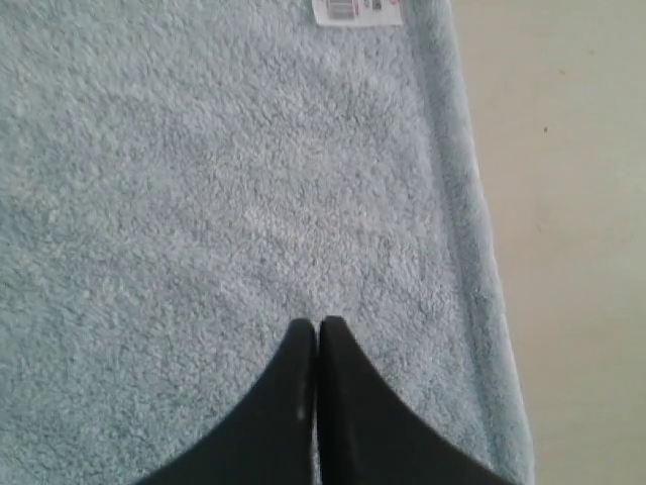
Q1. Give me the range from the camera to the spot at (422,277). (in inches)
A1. Looks like 9.5in.

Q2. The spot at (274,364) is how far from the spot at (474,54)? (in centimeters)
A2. Roughly 21.4cm in a straight line.

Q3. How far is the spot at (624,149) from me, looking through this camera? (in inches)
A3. That's 10.4in.

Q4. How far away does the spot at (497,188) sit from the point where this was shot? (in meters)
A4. 0.251m from the camera.

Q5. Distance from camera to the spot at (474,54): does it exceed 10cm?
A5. yes

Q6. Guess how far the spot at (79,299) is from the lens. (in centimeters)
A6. Depth: 21.3cm.

